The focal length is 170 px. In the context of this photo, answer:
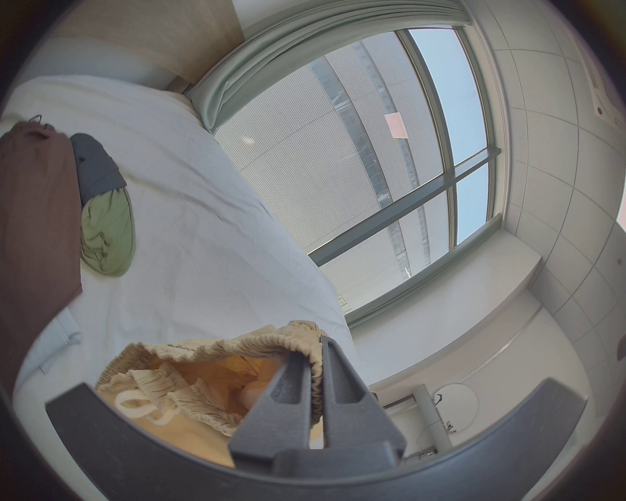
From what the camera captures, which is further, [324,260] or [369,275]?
[369,275]

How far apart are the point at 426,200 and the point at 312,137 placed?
3.759 feet

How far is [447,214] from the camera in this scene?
1.551 metres

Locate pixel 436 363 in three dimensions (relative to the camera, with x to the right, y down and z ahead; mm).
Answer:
(1639, 1494, 1654)

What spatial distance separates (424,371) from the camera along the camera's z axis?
1.670 m

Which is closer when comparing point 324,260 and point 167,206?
point 167,206

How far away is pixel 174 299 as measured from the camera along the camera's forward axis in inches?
9.62

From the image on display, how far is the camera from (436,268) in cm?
173.4

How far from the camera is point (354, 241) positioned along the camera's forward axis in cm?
145.4

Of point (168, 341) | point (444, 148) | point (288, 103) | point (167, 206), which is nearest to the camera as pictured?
point (168, 341)

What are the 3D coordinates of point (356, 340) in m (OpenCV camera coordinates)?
(0.534, 1.078, 1.853)

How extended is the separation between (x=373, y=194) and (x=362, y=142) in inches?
17.68

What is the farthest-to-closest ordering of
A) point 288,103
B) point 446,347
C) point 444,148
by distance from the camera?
1. point 446,347
2. point 444,148
3. point 288,103

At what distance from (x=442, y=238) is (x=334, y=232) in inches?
54.64

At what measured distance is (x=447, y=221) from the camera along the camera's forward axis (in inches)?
63.21

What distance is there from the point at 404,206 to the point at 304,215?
2.956ft

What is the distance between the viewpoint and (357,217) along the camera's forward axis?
1.489 metres

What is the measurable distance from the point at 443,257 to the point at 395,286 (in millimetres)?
717

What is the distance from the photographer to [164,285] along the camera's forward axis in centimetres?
23.8

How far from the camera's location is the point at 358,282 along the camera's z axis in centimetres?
181.4

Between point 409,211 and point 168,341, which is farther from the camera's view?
point 409,211

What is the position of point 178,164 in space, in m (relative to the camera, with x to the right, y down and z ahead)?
(-0.421, -0.271, 0.404)

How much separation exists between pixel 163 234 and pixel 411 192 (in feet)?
5.840
